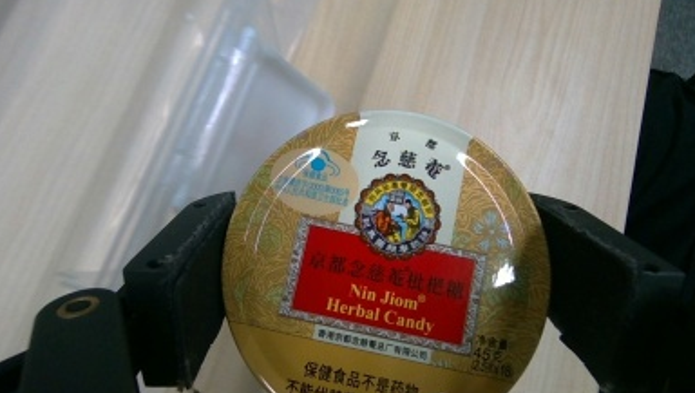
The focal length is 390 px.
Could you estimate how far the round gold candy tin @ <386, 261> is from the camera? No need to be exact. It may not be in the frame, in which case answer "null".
About 76 millimetres
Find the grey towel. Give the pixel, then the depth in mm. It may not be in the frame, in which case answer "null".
null
